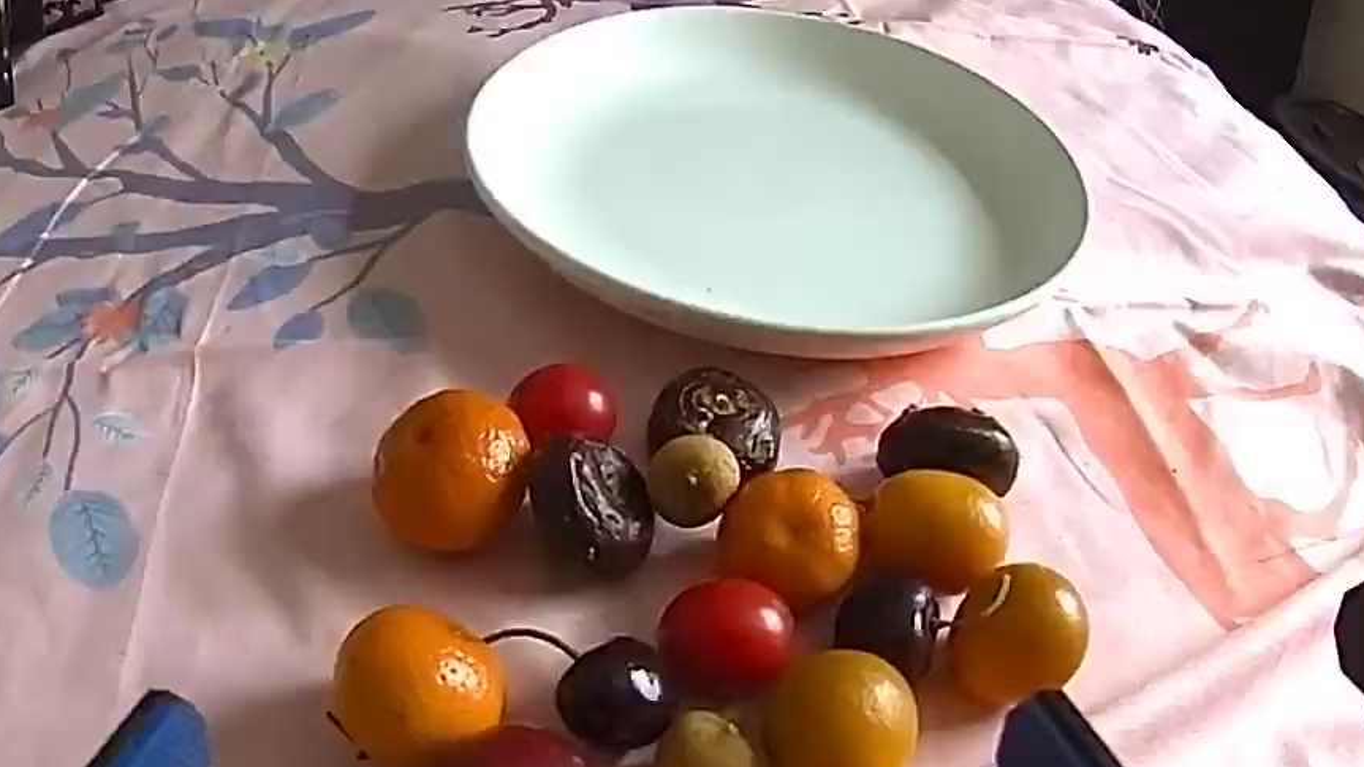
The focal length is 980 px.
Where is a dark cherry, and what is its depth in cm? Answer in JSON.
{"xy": [613, 696], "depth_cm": 21.4}
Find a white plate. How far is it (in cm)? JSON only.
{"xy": [744, 174], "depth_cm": 39.9}
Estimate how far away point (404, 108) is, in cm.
44.2
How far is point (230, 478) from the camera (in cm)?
28.4
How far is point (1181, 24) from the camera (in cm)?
126.3
